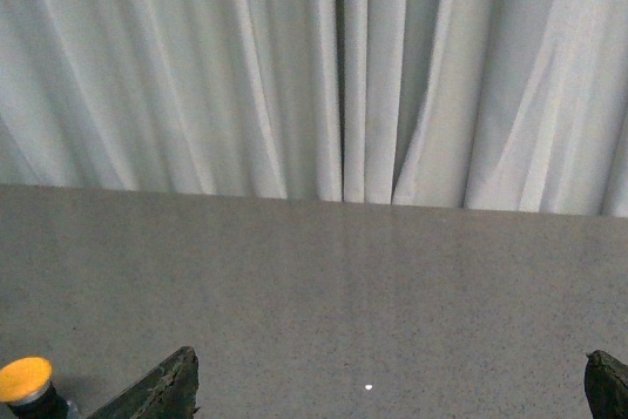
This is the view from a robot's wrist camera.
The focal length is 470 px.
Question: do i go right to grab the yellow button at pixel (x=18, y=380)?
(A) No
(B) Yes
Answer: A

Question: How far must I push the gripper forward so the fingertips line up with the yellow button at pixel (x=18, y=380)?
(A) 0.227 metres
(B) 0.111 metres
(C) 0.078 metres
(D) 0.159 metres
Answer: D

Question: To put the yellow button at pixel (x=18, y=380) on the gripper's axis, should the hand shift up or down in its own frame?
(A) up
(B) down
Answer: B

